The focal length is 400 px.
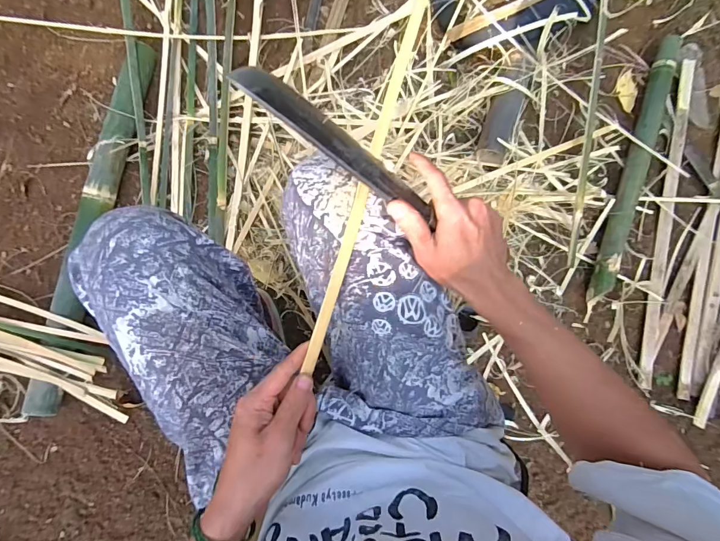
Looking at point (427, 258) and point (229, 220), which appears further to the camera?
point (229, 220)

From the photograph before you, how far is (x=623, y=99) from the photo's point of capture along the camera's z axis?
0.902m

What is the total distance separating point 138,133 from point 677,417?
1.187 meters

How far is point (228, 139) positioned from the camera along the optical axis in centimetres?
83.5

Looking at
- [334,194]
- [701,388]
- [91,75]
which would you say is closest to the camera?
[334,194]

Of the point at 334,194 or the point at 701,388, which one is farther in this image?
the point at 701,388

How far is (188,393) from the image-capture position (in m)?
0.388

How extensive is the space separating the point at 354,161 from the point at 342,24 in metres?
0.682

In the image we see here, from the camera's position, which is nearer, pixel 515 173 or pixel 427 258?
pixel 427 258

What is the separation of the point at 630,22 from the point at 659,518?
3.481ft

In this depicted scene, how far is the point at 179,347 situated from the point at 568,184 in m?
0.808

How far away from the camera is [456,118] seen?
868 millimetres

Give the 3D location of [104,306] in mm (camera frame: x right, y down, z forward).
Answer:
(-228, 32, 354)

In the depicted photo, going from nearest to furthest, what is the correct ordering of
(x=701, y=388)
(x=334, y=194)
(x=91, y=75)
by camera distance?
1. (x=334, y=194)
2. (x=701, y=388)
3. (x=91, y=75)

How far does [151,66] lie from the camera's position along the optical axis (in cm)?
84.3

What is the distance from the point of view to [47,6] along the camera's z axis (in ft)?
2.938

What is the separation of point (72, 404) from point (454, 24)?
107.3cm

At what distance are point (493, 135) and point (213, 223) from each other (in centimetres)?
58.7

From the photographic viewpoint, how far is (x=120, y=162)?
2.609ft

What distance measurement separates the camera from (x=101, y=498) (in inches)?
29.22

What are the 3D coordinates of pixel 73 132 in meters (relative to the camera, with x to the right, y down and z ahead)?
(-0.619, -0.297, 0.855)

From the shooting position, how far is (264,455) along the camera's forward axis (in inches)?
13.38

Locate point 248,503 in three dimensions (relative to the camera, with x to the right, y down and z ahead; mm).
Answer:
(-93, 194, 334)
